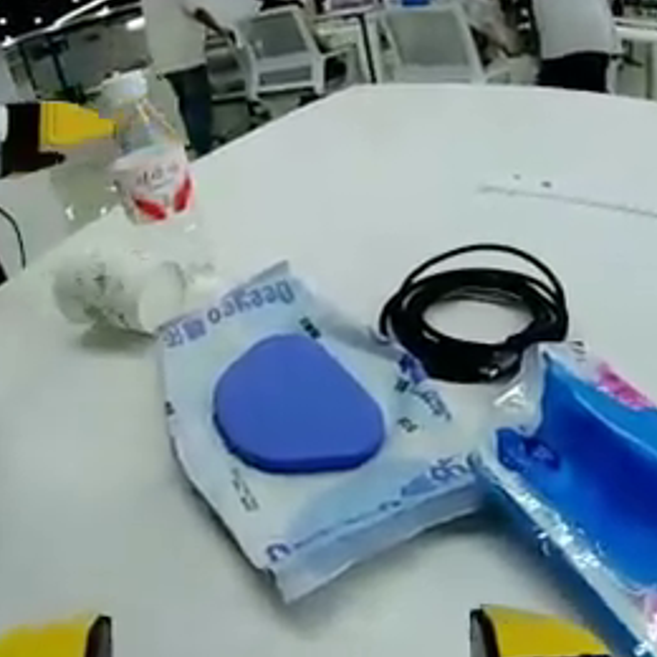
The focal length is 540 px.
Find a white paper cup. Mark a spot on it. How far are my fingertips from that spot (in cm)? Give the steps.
Where the fingertips would meet: pixel (333, 611), depth ≈ 12.8 cm
White paper cup: pixel (125, 289), depth ≈ 33.8 cm
Ahead = object depth − fingertip depth = 33.8 − 12.8 = 21.0 cm
Right of the fingertips ≈ -12.0 cm
Down from the fingertips ≈ -12.4 cm
Total distance = √(ahead² + right² + down²) = √(21.0² + (-12.0)² + (-12.4)²) = 27.2 cm
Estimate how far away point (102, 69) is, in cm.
483.1
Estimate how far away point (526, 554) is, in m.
0.187
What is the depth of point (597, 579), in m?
0.156
